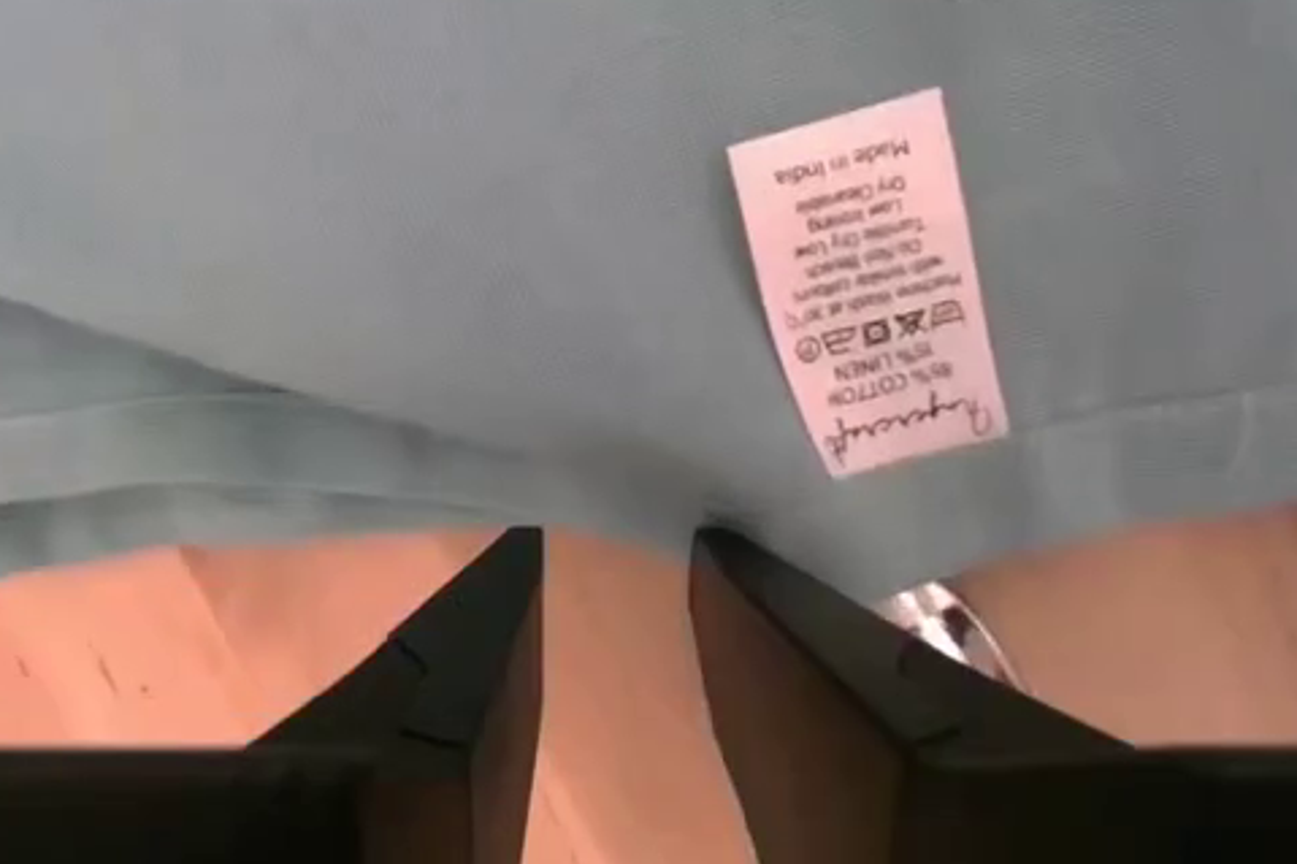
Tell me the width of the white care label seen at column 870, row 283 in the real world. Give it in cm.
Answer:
Something like 2.4cm.
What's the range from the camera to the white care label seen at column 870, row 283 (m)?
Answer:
Close to 0.101m.
